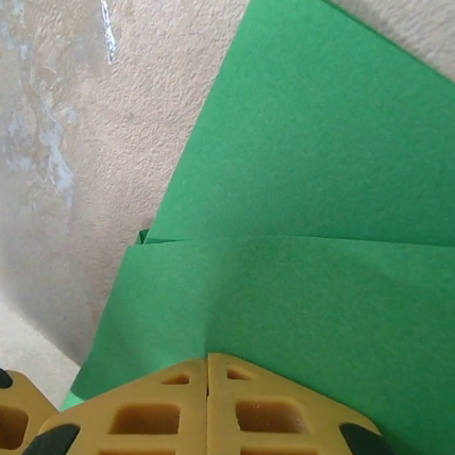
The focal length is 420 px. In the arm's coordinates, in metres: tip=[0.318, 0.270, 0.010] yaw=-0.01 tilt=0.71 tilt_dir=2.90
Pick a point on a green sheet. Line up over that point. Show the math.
Green sheet: at (349, 290)
Where the gripper would land: (213, 373)
Offset right in the picture ≈ 0.030 m
Offset up in the picture ≈ 0.031 m
Picture right, in the arm's axes = (cos(yaw), sin(yaw)) = (cos(-0.01), sin(-0.01)) = (1.000, -0.010)
Picture up, in the arm's axes = (-sin(yaw), cos(yaw)) = (0.010, 1.000)
Move = offset right · picture right + offset up · picture up = 0.030 · (1.000, -0.010) + 0.031 · (0.010, 1.000) = (0.030, 0.031) m
Goal = tip + move = (0.318, 0.270) + (0.030, 0.031) = (0.348, 0.301) m
Length of the move = √(0.030² + 0.031²) = 0.043 m
Lined up before the move (within 0.02 m)? 0.043 ≥ 0.02, so no
